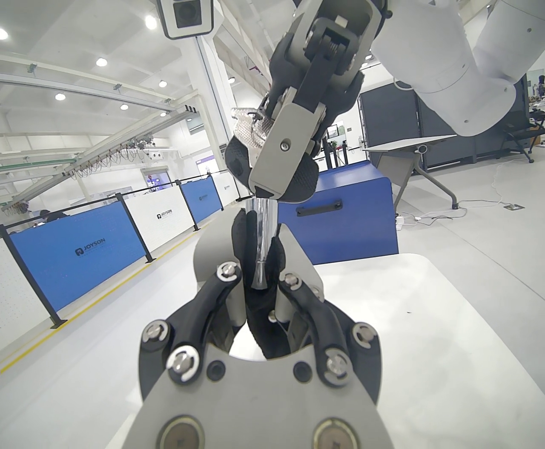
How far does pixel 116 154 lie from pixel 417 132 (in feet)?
22.188

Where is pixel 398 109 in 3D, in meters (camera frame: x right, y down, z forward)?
(2.286, -1.972, 3.245)

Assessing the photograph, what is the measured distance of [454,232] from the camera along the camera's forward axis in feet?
5.356

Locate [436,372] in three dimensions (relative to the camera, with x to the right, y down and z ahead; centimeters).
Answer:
(24.7, 20.3, 26.3)

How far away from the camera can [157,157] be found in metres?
5.868

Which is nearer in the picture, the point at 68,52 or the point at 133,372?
the point at 133,372

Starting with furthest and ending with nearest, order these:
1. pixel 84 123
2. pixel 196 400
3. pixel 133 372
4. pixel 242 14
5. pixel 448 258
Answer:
pixel 84 123
pixel 242 14
pixel 448 258
pixel 133 372
pixel 196 400

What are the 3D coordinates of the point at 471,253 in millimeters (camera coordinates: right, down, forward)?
(1479, 179, 1336)

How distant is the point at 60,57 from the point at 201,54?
2.534 metres

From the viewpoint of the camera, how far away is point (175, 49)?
156.93 inches

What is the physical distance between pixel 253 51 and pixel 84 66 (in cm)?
351.1

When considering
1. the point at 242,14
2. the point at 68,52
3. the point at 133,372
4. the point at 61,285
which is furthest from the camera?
the point at 242,14

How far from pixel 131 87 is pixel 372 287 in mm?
5663

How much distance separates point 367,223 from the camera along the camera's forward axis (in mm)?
603

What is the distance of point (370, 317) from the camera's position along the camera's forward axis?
39.4cm

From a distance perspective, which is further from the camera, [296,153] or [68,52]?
[68,52]

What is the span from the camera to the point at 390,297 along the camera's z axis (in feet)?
1.405

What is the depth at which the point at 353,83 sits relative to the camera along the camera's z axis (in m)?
0.102

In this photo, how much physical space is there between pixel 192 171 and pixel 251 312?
6882 millimetres

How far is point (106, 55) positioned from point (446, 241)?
577.2cm

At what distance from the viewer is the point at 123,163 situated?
17.848 ft

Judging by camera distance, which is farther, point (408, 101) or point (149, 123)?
point (149, 123)

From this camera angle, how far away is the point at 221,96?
4.577m
